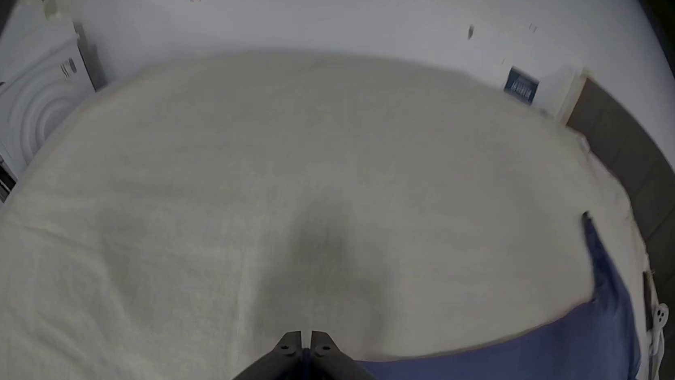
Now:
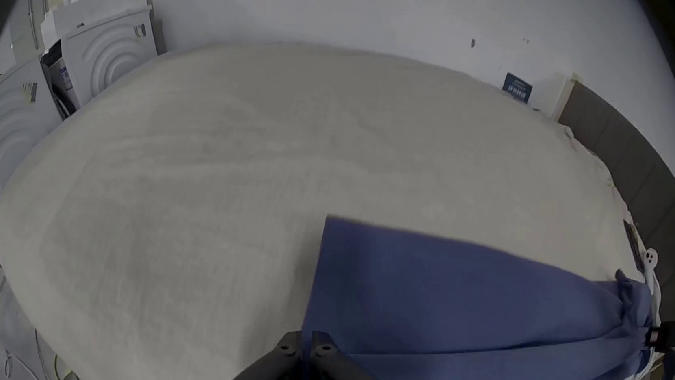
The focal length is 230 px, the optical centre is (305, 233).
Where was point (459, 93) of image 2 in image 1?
[472, 135]
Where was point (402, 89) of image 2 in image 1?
[388, 167]
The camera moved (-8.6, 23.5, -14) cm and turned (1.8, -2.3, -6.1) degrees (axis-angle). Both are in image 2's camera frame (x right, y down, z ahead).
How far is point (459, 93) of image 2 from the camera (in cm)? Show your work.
Same point in image 1: (472, 135)
Lens distortion: too large to triangulate
Depth by eye ≈ 43.3 cm
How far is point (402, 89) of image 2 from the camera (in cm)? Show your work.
Same point in image 1: (388, 167)
Lens distortion: too large to triangulate
Depth by eye ≈ 37.9 cm
